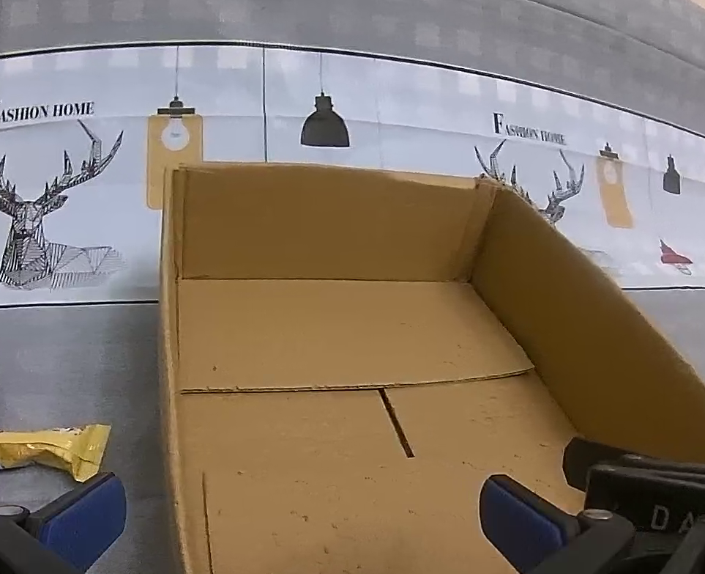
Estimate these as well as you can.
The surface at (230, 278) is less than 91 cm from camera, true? yes
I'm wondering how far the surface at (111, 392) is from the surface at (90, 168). ~28.9 cm
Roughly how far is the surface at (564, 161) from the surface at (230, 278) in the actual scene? ~54.1 cm
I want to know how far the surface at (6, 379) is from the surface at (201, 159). ~32.5 cm
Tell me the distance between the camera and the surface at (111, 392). ~36.7 cm
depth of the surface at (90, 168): ~53.6 cm
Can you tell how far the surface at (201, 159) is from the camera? ~58.0 cm
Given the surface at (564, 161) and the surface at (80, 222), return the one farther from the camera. the surface at (564, 161)
